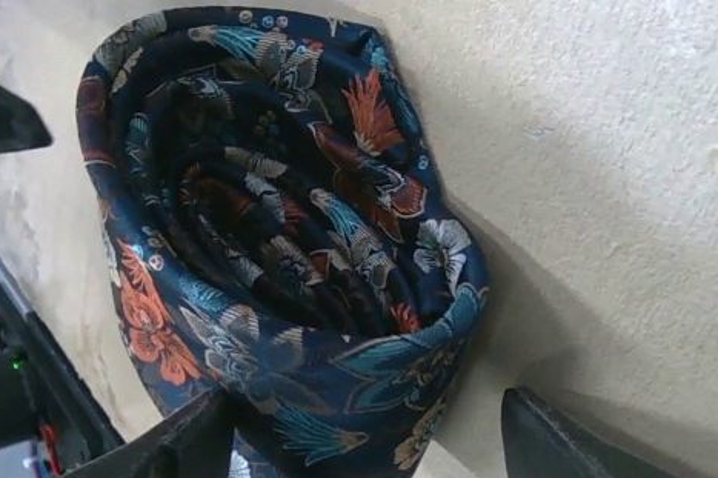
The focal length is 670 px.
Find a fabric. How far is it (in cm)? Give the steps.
Pixel: (300, 272)
Opposite edges: (122, 330), (440, 184)
Size in pixels = √((440 - 122)² + (330 - 184)²) = 350 px
Actual size ≈ 8.2 cm
Distance = focal length × actual size / size in pixels = 670 × 8.2 / 350 = 15.7 cm
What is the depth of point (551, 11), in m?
0.12
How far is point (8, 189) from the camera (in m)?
0.43
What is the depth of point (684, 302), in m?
0.12
